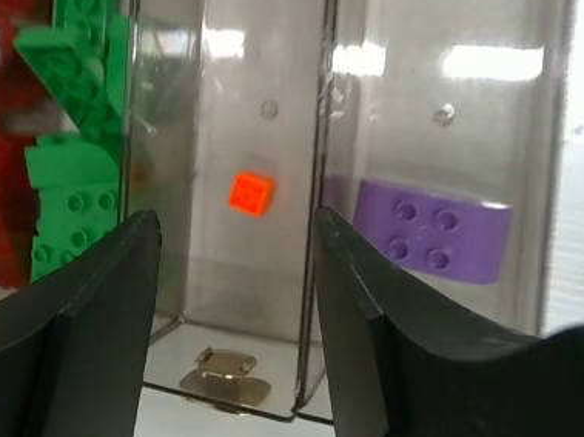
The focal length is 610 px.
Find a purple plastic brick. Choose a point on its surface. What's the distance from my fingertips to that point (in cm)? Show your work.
Where the fingertips would meet: pixel (235, 221), depth: about 14.9 cm
Purple plastic brick: pixel (433, 234), depth: about 24.1 cm
Ahead = object depth - fingertip depth = 24.1 - 14.9 = 9.2 cm
Right of the fingertips: about 7.5 cm
Down from the fingertips: about 1.7 cm
Straight-line distance = sqrt(ahead^2 + right^2 + down^2) = sqrt(9.2^2 + 7.5^2 + 1.7^2) = 12.0 cm
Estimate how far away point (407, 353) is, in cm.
6.3
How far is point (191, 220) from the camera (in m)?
0.30
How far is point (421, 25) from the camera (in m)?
0.26
